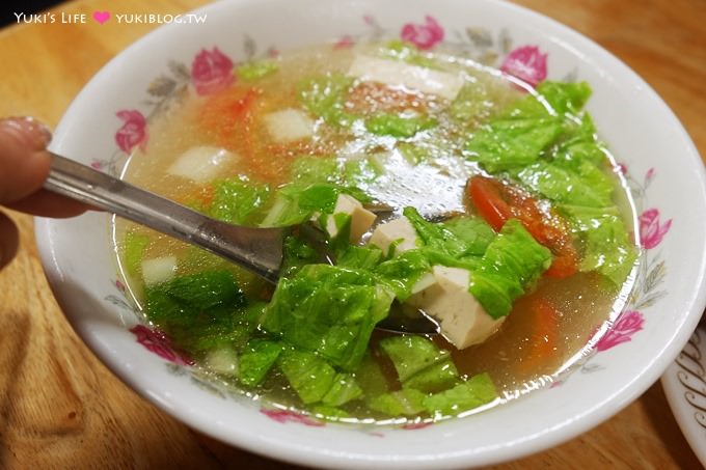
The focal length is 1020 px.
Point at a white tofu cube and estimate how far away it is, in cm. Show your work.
Position in the image: (406, 76)
Opposite edges: (351, 64), (462, 86)
Size in pixels = √((462 - 351)² + (86 - 64)²) = 113 px
Actual size ≈ 4.4 cm
Distance from the camera = focal length · actual size / size in pixels = 1020 · 4.4 / 113 = 39.7 cm
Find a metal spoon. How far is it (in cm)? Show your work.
Position in the image: (196, 227)
Opposite edges: (53, 168), (436, 327)
Size in pixels = √((436 - 53)² + (327 - 168)²) = 415 px
Actual size ≈ 11.4 cm
Distance from the camera = focal length · actual size / size in pixels = 1020 · 11.4 / 415 = 28.0 cm
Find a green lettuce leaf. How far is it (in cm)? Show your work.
Position in the image: (328, 312)
Opposite edges: (265, 309), (386, 314)
Size in pixels = √((386 - 265)² + (314 - 309)²) = 121 px
Actual size ≈ 3.4 cm
Distance from the camera = focal length · actual size / size in pixels = 1020 · 3.4 / 121 = 28.7 cm
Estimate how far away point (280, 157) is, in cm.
36.0
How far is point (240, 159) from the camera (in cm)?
35.7
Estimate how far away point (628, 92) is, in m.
0.355
